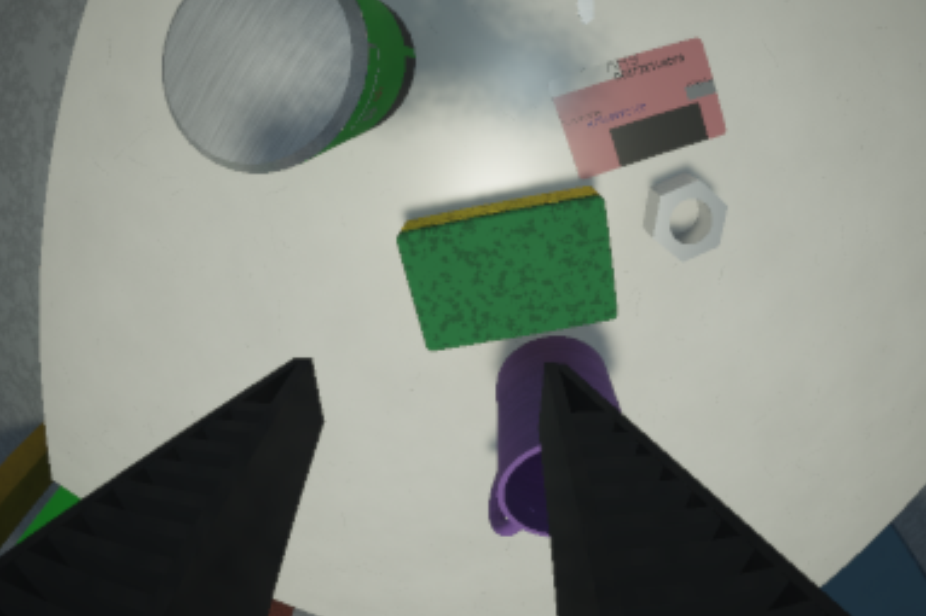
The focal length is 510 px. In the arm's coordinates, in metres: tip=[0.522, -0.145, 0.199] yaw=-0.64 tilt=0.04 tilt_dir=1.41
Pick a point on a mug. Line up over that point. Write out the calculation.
Mug: at (523, 428)
Where the gripper would land: (466, 194)
Offset right in the image ≈ 0.029 m
Offset up in the image ≈ -0.091 m
Image right, in the arm's axes = (cos(yaw), sin(yaw)) = (cos(-0.64), sin(-0.64)) = (0.802, -0.597)
Image up, in the arm's axes = (-sin(yaw), cos(yaw)) = (0.597, 0.802)
Move = offset right × image right + offset up × image up = 0.029 × (0.802, -0.597) + (-0.091) × (0.597, 0.802) = (-0.031, -0.090) m
New position = tip + move = (0.522, -0.145) + (-0.031, -0.090) = (0.491, -0.235) m
Length of the move = √((-0.031)² + (-0.090)²) = 0.095 m
Lined up before the move (within 0.02 m)? 0.095 ≥ 0.02, so no
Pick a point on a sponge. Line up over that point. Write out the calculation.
Sponge: at (511, 269)
Where the gripper would land: (466, 194)
Offset right in the image ≈ 0.023 m
Offset up in the image ≈ -0.030 m
Image right, in the arm's axes = (cos(yaw), sin(yaw)) = (cos(-0.64), sin(-0.64)) = (0.802, -0.597)
Image up, in the arm's axes = (-sin(yaw), cos(yaw)) = (0.597, 0.802)
Move = offset right × image right + offset up × image up = 0.023 × (0.802, -0.597) + (-0.030) × (0.597, 0.802) = (0.001, -0.038) m
New position = tip + move = (0.522, -0.145) + (0.001, -0.038) = (0.523, -0.183) m
Length of the move = √(0.001² + (-0.038)²) = 0.038 m
Lined up before the move (within 0.02 m)? 0.038 ≥ 0.02, so no
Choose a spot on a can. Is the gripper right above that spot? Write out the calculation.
Can: at (281, 61)
Where the gripper would land: (466, 194)
Offset right in the image ≈ -0.051 m
Offset up in the image ≈ 0.068 m
Image right, in the arm's axes = (cos(yaw), sin(yaw)) = (cos(-0.64), sin(-0.64)) = (0.802, -0.597)
Image up, in the arm's axes = (-sin(yaw), cos(yaw)) = (0.597, 0.802)
Move = offset right × image right + offset up × image up = -0.051 × (0.802, -0.597) + 0.068 × (0.597, 0.802) = (0.000, 0.085) m
New position = tip + move = (0.522, -0.145) + (0.000, 0.085) = (0.522, -0.060) m
Length of the move = √(0.000² + 0.085²) = 0.085 m
Lined up (within 0.02 m)? 0.085 ≥ 0.02, so no
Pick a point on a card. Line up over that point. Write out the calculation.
Card: at (639, 107)
Where the gripper would land: (466, 194)
Offset right in the image ≈ 0.088 m
Offset up in the image ≈ 0.049 m
Image right, in the arm's axes = (cos(yaw), sin(yaw)) = (cos(-0.64), sin(-0.64)) = (0.802, -0.597)
Image up, in the arm's axes = (-sin(yaw), cos(yaw)) = (0.597, 0.802)
Move = offset right × image right + offset up × image up = 0.088 × (0.802, -0.597) + 0.049 × (0.597, 0.802) = (0.100, -0.013) m
New position = tip + move = (0.522, -0.145) + (0.100, -0.013) = (0.622, -0.158) m
Length of the move = √(0.100² + (-0.013)²) = 0.101 m
Lined up before the move (within 0.02 m)? 0.101 ≥ 0.02, so no
